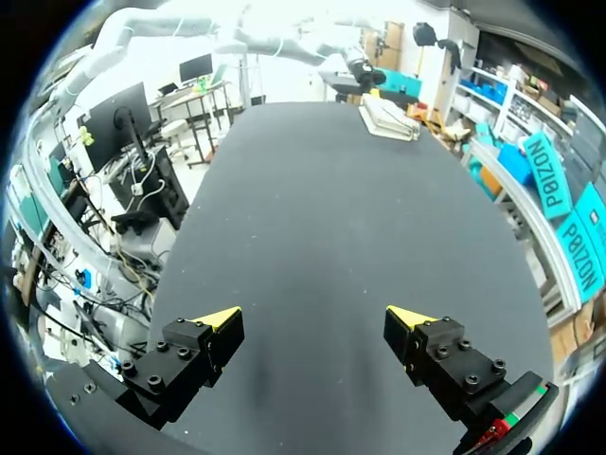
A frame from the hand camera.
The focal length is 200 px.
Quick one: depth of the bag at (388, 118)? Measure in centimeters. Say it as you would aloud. Forty-nine centimetres
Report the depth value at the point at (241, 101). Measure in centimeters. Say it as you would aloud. One hundred fifty-eight centimetres
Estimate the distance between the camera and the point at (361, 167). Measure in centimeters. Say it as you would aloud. Thirty-nine centimetres
